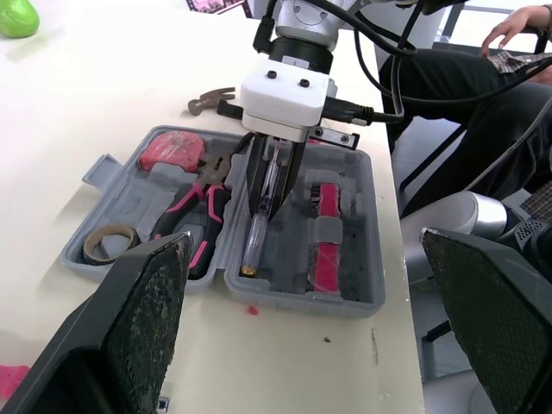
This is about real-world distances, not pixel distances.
The spot at (x=286, y=101) lies at a distance from the spot at (x=365, y=398) of about 18.7 centimetres.
For the spot at (x=3, y=262) versus the spot at (x=373, y=163), closer to the camera is the spot at (x=3, y=262).
Taking depth into account, the spot at (x=373, y=163) and the spot at (x=373, y=222) are 10.9 centimetres apart.
Measured from the camera, the spot at (x=306, y=151) is 36.6 centimetres away.
